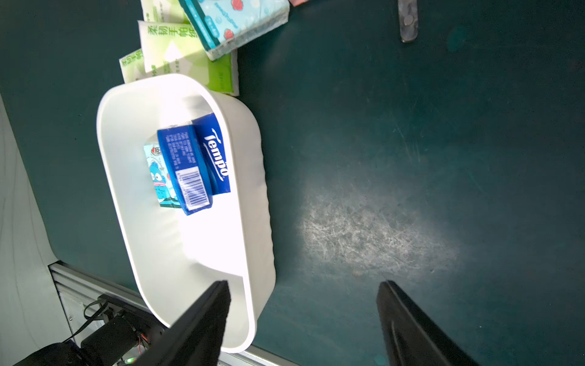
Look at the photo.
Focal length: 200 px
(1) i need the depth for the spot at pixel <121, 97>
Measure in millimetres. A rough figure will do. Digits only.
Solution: 194
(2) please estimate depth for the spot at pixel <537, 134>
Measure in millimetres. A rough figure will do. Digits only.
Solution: 140
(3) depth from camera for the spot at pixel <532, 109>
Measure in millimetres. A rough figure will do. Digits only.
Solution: 138
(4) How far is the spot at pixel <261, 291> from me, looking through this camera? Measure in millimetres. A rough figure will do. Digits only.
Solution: 205
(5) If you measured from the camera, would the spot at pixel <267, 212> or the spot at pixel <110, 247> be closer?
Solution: spot at pixel <267, 212>
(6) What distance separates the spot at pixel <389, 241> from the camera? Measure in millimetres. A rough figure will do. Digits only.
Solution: 190
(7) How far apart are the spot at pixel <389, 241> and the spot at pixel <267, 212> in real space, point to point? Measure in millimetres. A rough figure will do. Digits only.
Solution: 123
